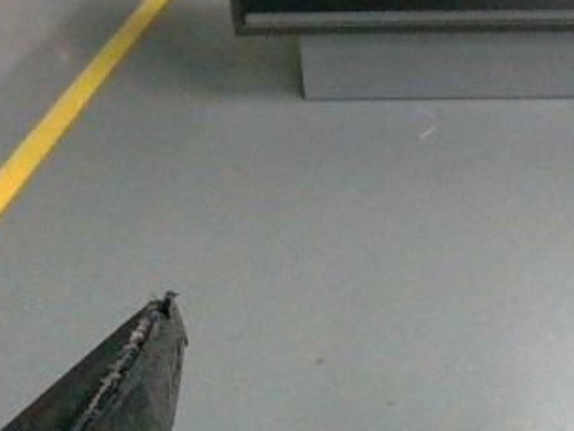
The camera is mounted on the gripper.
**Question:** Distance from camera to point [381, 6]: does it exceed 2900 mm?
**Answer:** No

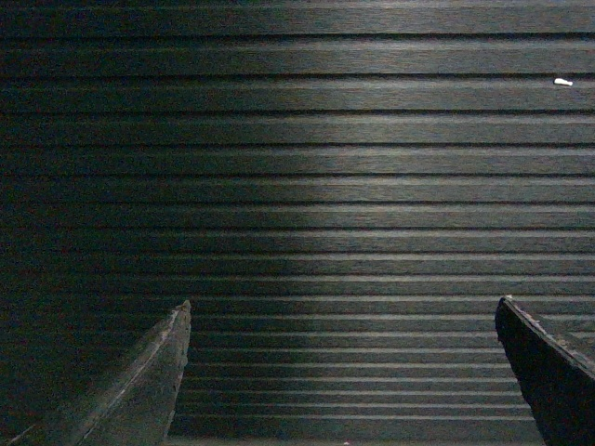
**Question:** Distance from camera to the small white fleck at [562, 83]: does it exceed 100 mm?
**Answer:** Yes

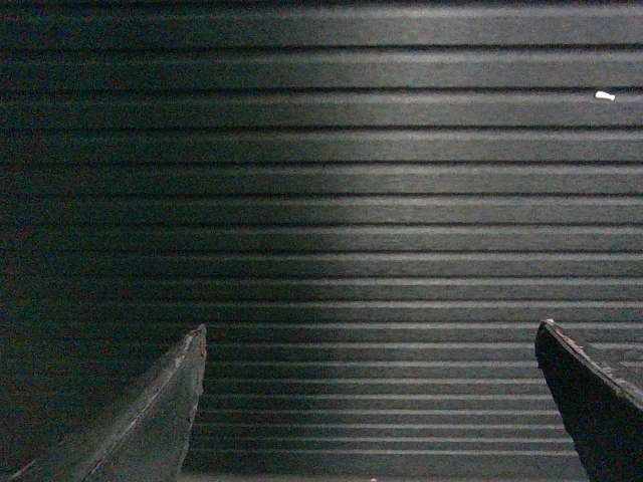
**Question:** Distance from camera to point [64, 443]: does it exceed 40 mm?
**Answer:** Yes

